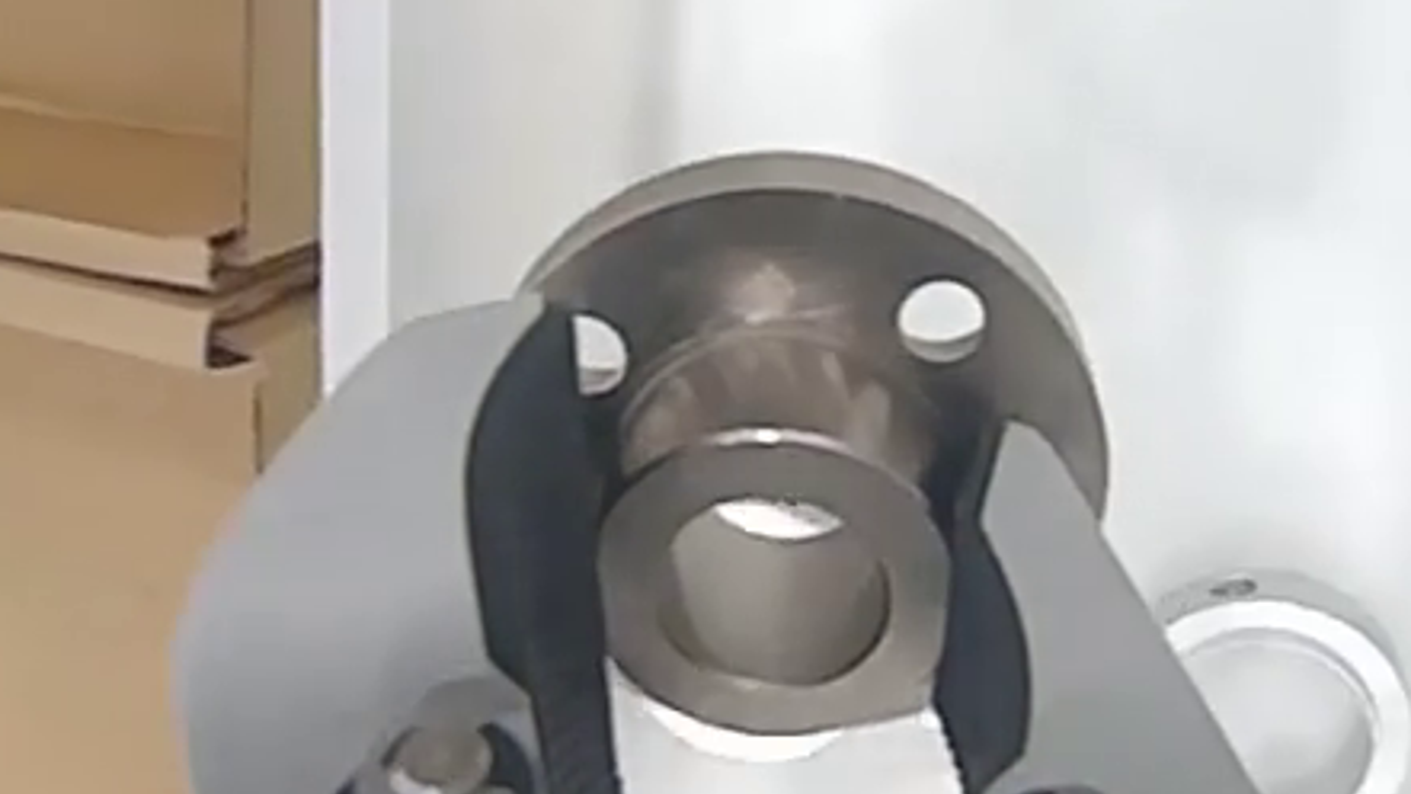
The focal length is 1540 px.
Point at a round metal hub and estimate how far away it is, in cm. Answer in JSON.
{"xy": [817, 331], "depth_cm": 12.5}
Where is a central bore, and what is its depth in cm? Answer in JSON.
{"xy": [775, 590], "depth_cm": 12.8}
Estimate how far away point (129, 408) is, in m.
0.298
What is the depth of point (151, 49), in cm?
27.3
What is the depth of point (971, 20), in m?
0.245
